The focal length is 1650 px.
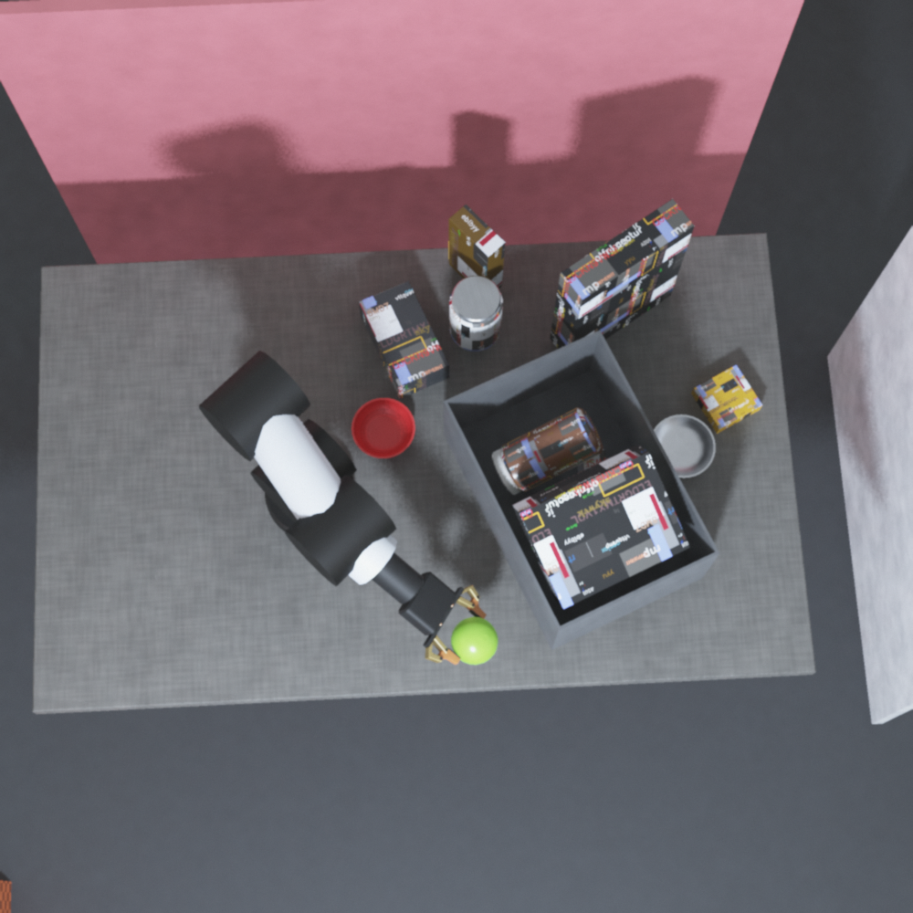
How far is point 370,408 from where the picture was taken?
2599mm

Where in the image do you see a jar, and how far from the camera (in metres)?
(476, 313), 2.522 metres

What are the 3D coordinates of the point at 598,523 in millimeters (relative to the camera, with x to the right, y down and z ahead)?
(203, 96, 2363)

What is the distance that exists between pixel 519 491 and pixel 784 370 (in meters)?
1.05

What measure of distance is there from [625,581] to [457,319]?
479 millimetres

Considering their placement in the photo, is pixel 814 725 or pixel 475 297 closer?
pixel 475 297

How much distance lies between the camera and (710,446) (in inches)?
101.88

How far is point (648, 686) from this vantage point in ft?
10.38

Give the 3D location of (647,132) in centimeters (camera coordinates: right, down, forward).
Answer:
(32.4, -54.8, 279.6)

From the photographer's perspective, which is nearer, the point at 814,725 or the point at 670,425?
the point at 670,425

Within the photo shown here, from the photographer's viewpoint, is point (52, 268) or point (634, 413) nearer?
point (634, 413)

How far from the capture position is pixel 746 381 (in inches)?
102.52

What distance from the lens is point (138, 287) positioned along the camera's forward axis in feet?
8.77

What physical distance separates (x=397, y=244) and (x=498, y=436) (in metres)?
0.72

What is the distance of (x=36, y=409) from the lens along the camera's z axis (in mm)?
3315

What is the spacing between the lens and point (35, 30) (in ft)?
7.83

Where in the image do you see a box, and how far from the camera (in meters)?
[601,526], 2.364 meters

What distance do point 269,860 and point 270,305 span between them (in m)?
1.08

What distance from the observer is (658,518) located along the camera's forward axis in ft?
7.79
